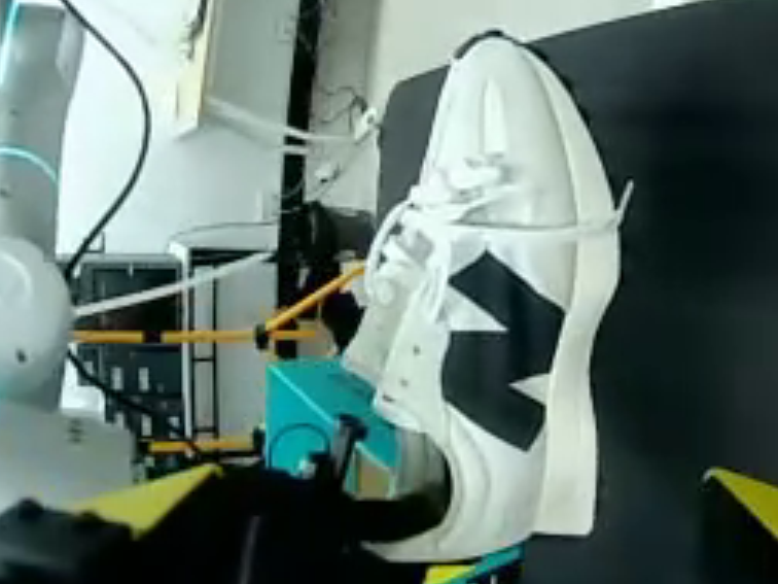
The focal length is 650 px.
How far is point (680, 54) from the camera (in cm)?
48.3
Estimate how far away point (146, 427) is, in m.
2.704
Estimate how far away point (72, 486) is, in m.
0.219
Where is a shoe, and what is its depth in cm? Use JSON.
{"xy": [489, 282], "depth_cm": 31.1}
